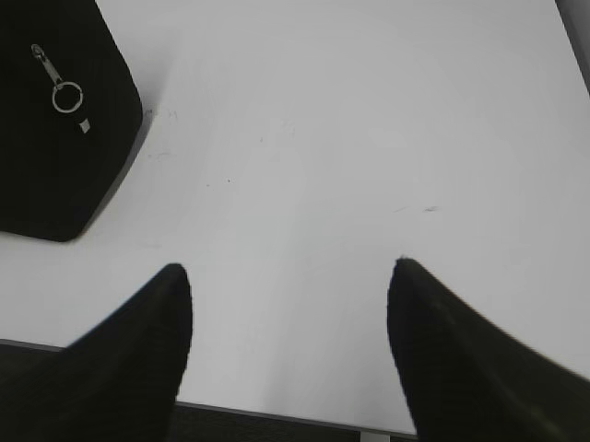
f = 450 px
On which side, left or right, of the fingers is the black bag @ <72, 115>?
Easy: left.
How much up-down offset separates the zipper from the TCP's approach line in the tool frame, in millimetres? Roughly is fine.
Shift 17 millimetres up to line up.
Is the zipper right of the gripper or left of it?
Left.
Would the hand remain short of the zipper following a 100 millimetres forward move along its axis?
Yes.
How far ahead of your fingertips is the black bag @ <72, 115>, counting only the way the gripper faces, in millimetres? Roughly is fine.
The black bag @ <72, 115>: 243 millimetres.
